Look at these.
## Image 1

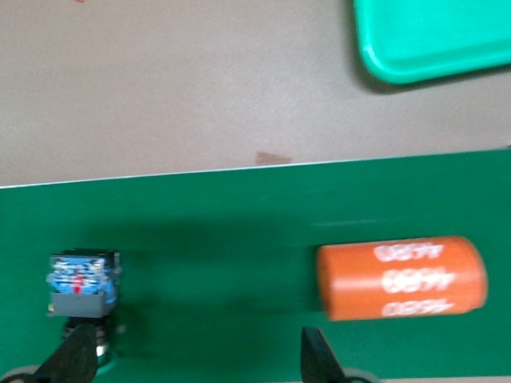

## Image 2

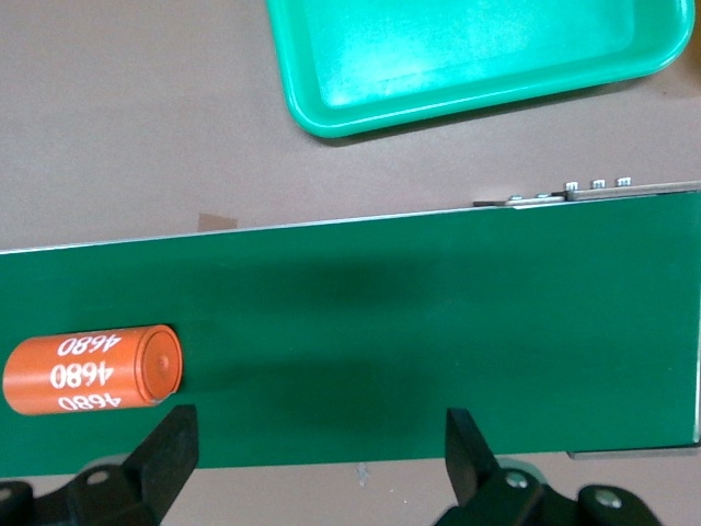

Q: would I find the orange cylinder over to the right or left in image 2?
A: left
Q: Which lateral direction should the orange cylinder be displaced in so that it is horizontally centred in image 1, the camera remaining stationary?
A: left
